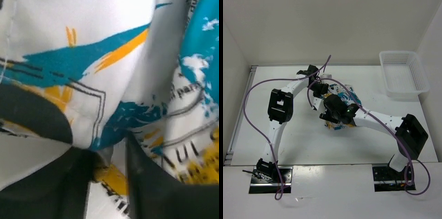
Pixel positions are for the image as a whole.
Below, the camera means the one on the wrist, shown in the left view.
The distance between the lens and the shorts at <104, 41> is 0.10 meters.
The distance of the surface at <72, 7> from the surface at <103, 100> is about 0.03 meters.
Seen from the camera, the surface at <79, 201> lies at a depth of 0.11 meters.
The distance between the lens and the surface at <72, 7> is 0.09 meters.
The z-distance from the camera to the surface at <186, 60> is 0.12 meters.
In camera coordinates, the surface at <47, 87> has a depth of 0.09 meters.
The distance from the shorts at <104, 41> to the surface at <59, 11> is 0.02 meters.
